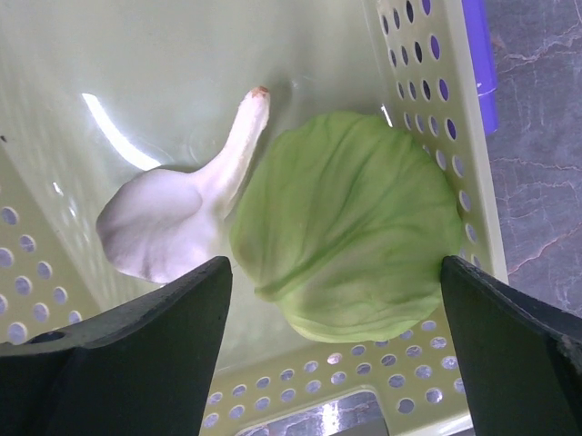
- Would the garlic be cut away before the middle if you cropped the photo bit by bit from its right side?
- No
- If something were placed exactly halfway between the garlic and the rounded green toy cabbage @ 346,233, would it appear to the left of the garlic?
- No
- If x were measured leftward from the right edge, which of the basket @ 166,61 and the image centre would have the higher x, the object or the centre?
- The object
